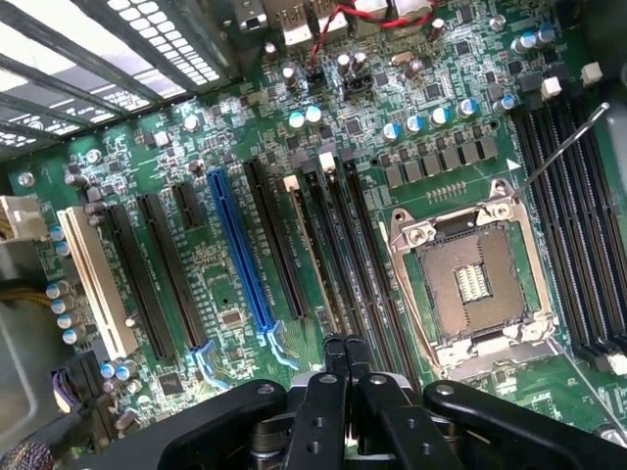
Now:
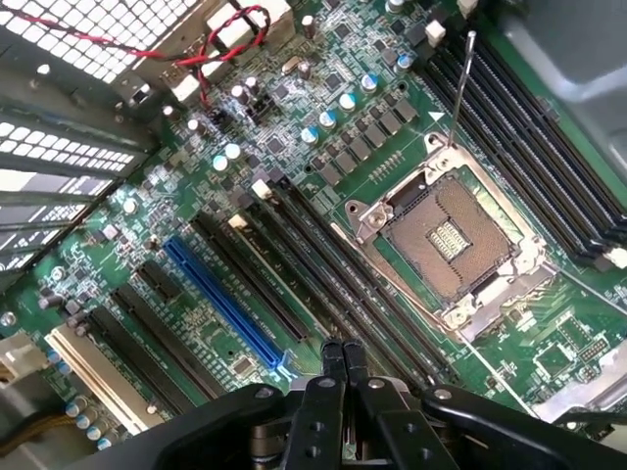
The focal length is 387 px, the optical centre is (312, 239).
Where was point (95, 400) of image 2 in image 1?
[77, 291]
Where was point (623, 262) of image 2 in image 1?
[621, 370]
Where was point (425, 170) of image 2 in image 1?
[480, 211]
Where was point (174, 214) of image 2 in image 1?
[230, 149]
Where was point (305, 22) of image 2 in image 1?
[435, 24]
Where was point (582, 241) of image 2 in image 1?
[590, 335]
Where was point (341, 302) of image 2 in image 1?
[351, 297]
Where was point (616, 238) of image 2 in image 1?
[623, 346]
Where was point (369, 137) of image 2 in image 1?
[445, 158]
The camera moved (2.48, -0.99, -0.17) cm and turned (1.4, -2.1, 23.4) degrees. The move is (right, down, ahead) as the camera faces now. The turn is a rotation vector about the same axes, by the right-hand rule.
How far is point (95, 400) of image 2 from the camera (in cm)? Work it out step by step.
In image 1: (77, 291)
Lens distortion: small
Without the rotation = (77, 291) rotated by (-1.4, 2.1, -23.4) degrees = (135, 384)
Parallax in x = 135 − 95 = 40 px
Pixels from centre = 135 − 312 = -177 px
Depth = (focal length × move right − pixels from centre × move ahead) ÷ parallax = (387 × 2.48 − (-177) × (-0.17)) ÷ 40 = (959.76 − 30.09) ÷ 40 = 929.67 ÷ 40 = 23.2 cm
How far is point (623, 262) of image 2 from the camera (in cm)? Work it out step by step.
In image 1: (621, 370)
Lens distortion: small
Without the rotation = (621, 370) rotated by (-1.4, 2.1, -23.4) degrees = (676, 243)
Parallax in x = 676 − 623 = 53 px
Pixels from centre = 676 − 312 = 364 px
Depth = (focal length × move right − pixels from centre × move ahead) ÷ parallax = (387 × 2.48 − 364 × (-0.17)) ÷ 53 = (959.76 − (-61.88)) ÷ 53 = 1021.64 ÷ 53 = 19.3 cm
